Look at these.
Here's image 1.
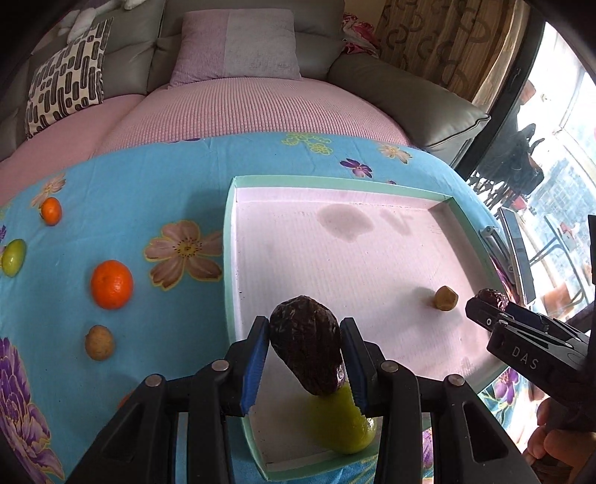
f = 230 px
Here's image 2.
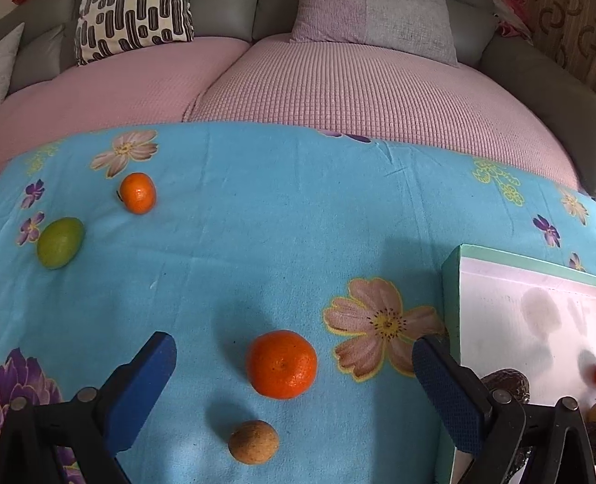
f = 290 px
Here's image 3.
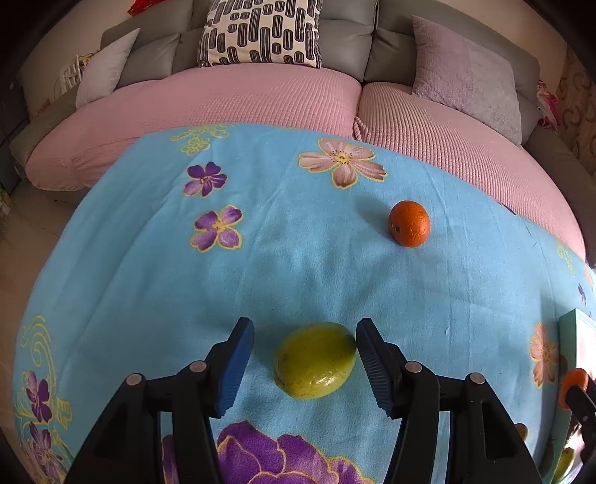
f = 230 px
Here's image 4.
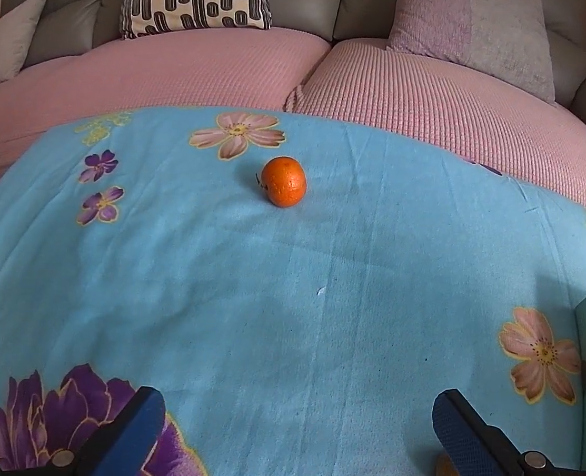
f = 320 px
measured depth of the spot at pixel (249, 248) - 0.208 m
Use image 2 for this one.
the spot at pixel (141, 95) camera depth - 0.383 m
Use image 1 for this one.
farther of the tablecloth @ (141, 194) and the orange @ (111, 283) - The tablecloth
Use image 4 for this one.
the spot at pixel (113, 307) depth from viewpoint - 0.174 m
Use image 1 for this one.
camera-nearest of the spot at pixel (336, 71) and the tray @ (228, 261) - The tray @ (228, 261)
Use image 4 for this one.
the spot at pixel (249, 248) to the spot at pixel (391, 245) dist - 0.096 m
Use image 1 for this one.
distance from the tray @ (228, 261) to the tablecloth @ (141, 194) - 0.161 m
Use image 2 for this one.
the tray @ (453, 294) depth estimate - 0.164 m
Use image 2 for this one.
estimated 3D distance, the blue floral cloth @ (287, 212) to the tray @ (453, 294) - 0.140 m
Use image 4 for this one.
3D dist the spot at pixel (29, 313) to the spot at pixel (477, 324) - 0.300 m
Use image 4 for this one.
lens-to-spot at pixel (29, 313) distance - 0.162 m
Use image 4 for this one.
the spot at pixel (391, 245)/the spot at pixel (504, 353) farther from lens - The spot at pixel (391, 245)
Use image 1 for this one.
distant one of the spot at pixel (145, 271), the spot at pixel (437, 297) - The spot at pixel (437, 297)
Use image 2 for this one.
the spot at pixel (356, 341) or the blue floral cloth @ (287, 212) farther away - The blue floral cloth @ (287, 212)
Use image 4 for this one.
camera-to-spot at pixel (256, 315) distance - 0.178 m
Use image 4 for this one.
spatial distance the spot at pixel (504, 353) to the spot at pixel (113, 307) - 0.249 m
